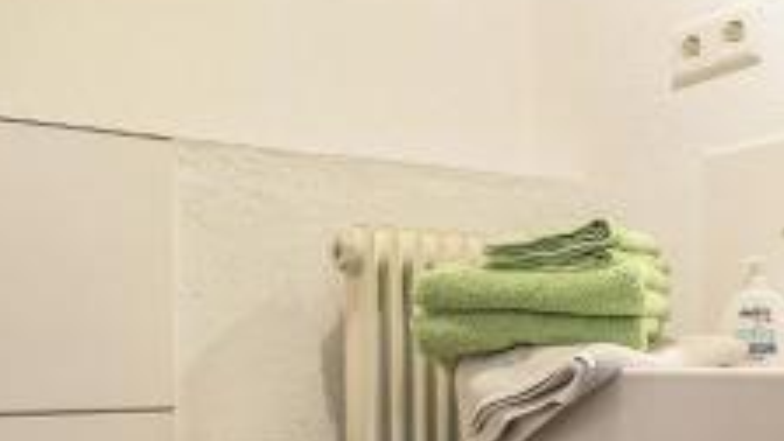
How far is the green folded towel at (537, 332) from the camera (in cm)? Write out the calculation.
Edge pixels: (415, 333), (656, 341)
Real size ~ 25.6 cm
Size in the image = sqrt((656 - 415)**2 + (341 - 333)**2) = 241 px
Focal length ~ 940 px
Depth = focal length * real size / size in the image = 940 * 25.6 / 241 = 99.9 cm
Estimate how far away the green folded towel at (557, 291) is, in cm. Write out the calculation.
Edge pixels: (414, 286), (666, 286)
Real size ~ 26.0 cm
Size in the image = 666 - 414 = 252 px
Depth = focal length * real size / size in the image = 940 * 26.0 / 252 = 97.0 cm
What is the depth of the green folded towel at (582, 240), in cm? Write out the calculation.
Edge pixels: (482, 257), (651, 239)
Real size ~ 18.1 cm
Size in the image = sqrt((651 - 482)**2 + (257 - 239)**2) = 170 px
Depth = focal length * real size / size in the image = 940 * 18.1 / 170 = 100.1 cm
